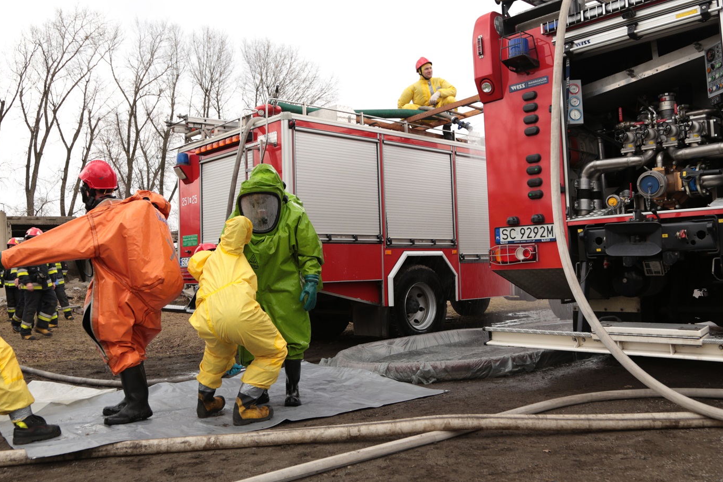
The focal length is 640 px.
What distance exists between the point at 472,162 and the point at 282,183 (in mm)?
5254

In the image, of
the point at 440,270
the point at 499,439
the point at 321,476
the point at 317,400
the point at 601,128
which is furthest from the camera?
the point at 440,270

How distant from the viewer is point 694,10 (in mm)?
4332

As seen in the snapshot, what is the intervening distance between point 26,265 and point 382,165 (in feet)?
16.7

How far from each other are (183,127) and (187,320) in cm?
493

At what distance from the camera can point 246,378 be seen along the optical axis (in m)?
3.96

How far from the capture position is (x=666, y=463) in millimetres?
3014

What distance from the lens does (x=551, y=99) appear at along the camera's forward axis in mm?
4930

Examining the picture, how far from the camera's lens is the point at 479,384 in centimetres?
531

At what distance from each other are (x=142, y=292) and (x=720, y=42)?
166 inches

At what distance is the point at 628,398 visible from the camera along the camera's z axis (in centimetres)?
434

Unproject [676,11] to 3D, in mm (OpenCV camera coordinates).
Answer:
(2125, -1553, 4425)

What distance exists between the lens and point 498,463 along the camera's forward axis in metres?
3.11

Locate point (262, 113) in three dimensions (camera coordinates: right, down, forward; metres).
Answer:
(-1.15, -1.49, 7.39)

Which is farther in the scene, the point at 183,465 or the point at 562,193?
the point at 562,193

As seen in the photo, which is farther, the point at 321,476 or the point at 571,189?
the point at 571,189

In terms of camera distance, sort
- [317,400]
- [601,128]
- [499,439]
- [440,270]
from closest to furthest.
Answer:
[499,439], [317,400], [601,128], [440,270]

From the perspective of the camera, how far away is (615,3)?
4647 mm

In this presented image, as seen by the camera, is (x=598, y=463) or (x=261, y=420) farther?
(x=261, y=420)

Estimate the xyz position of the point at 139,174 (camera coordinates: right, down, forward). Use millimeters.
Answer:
(-10146, -3047, 28655)

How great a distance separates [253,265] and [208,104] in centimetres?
2688

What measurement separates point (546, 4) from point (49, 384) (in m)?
4.98

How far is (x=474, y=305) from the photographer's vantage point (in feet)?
31.6
